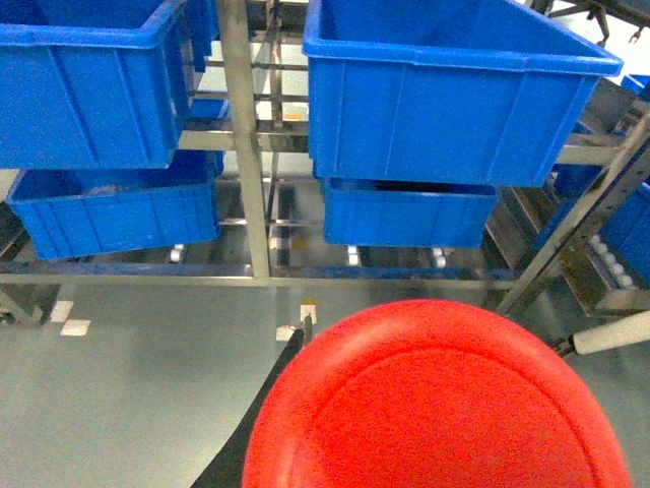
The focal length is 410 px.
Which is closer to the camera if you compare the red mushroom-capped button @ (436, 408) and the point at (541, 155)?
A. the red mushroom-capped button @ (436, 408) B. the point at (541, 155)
A
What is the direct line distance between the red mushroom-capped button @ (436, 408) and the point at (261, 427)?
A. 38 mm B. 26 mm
A
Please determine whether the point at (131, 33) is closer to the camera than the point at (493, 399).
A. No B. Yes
A
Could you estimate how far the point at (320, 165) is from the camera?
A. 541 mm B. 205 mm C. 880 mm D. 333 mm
A
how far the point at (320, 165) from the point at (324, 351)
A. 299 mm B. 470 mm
B
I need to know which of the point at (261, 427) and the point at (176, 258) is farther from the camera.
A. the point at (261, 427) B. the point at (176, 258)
B
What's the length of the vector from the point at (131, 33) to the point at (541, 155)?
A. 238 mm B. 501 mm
B
